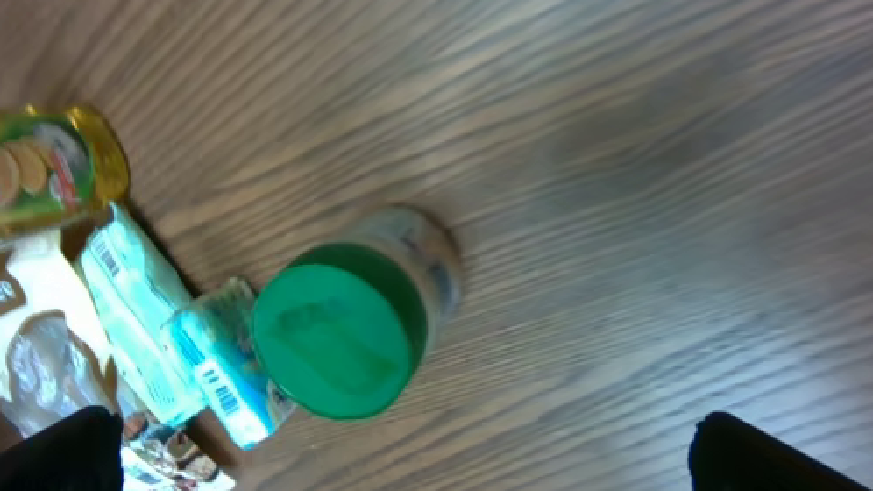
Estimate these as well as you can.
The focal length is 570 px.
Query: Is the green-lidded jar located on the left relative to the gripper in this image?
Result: yes
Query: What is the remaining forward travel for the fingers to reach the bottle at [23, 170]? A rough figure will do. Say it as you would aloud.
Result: eighteen centimetres
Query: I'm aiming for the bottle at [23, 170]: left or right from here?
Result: left
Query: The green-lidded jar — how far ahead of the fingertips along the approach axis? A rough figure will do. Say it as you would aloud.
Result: ten centimetres
